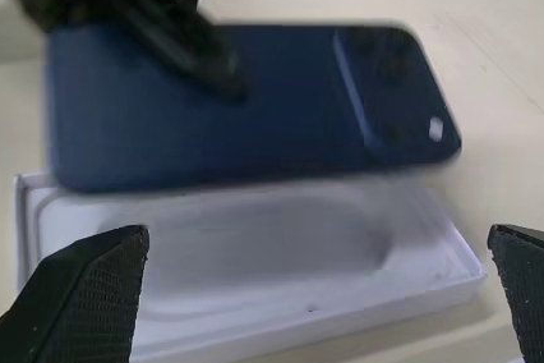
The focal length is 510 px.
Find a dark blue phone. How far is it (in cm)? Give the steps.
Pixel: (342, 100)
Edge pixels: (48, 109), (444, 101)
Size in pixels = sqrt((444 - 48)^2 + (109 - 101)^2) = 396 px
Physical size ≈ 15.5 cm
Depth = focal length * physical size / size in pixels = 510 * 15.5 / 396 = 20.0 cm
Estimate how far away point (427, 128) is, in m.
0.205
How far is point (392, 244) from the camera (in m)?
0.236
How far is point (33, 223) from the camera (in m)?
0.214
